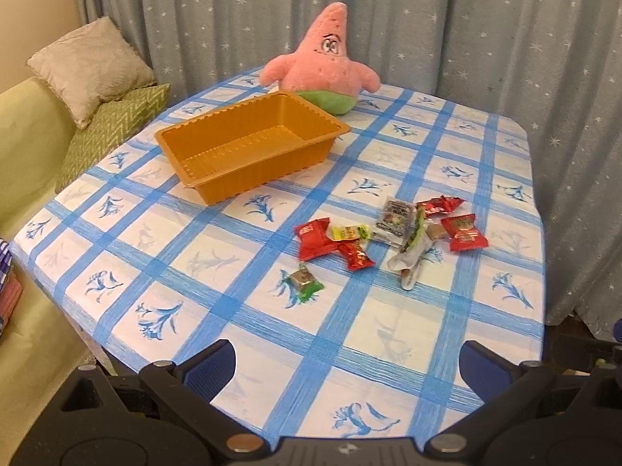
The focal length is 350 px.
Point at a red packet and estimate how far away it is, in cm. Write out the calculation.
Location: (316, 244)
Endpoints: (309, 221), (319, 256)
Size in pixels = sqrt((319 - 309)^2 + (256 - 221)^2) = 36 px
Real size ≈ 4.6 cm
Depth = focal length * real size / size in pixels = 350 * 4.6 / 36 = 44.7 cm
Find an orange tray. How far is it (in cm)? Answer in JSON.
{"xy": [233, 149], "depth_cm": 58.9}
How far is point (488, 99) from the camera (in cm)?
84.9
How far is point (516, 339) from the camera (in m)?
0.35
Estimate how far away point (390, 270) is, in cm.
41.7
